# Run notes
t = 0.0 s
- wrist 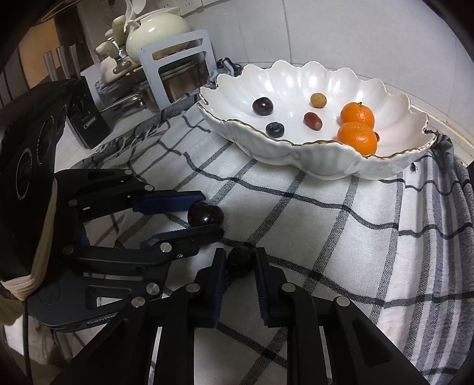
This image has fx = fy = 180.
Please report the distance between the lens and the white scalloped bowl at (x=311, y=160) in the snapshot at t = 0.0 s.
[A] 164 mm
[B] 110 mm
[B]
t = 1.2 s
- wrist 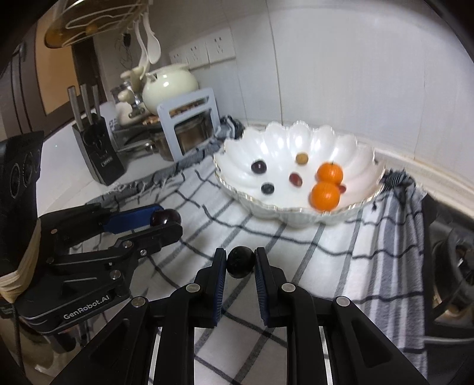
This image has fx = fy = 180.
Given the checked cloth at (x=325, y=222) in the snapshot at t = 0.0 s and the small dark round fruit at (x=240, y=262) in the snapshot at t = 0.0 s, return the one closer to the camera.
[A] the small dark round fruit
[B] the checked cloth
[A]
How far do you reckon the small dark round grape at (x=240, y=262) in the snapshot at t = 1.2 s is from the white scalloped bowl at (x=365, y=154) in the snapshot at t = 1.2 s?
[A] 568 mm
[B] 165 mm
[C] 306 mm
[C]
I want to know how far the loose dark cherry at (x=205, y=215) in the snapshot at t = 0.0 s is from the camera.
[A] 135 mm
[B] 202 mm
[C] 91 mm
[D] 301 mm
[A]
